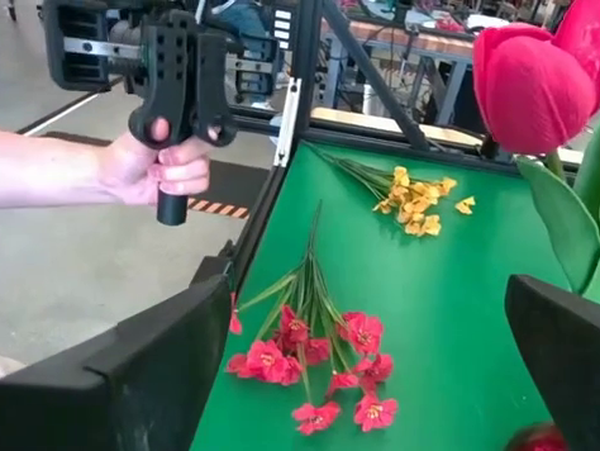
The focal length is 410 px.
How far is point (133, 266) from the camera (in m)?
1.623
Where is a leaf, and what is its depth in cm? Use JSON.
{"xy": [574, 232], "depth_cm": 16.4}
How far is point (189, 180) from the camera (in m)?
0.344
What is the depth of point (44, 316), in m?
1.380
